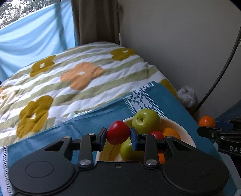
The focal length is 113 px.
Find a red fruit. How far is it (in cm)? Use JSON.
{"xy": [118, 132], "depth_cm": 13.3}
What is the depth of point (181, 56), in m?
0.652
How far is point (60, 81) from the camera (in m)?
0.635
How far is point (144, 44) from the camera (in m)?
0.921
